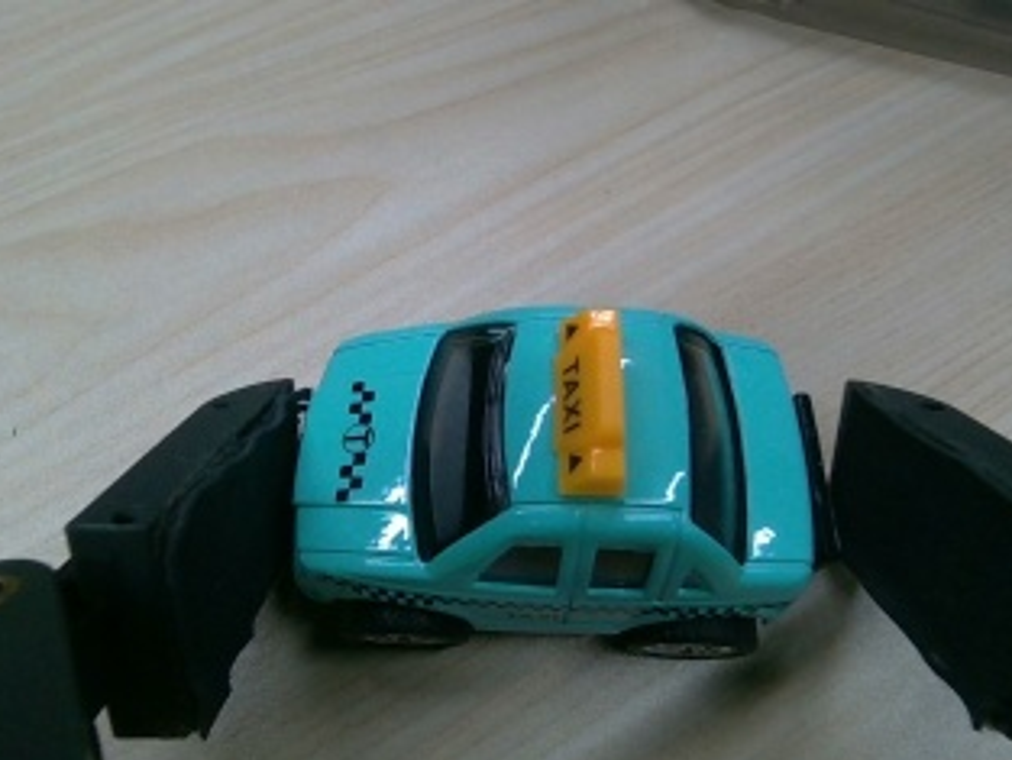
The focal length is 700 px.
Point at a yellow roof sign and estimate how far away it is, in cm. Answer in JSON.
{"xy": [590, 412], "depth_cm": 6.4}
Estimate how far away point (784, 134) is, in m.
0.140
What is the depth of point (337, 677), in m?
0.095
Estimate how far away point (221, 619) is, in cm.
6.8
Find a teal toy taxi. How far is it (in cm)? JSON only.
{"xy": [557, 483], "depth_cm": 6.5}
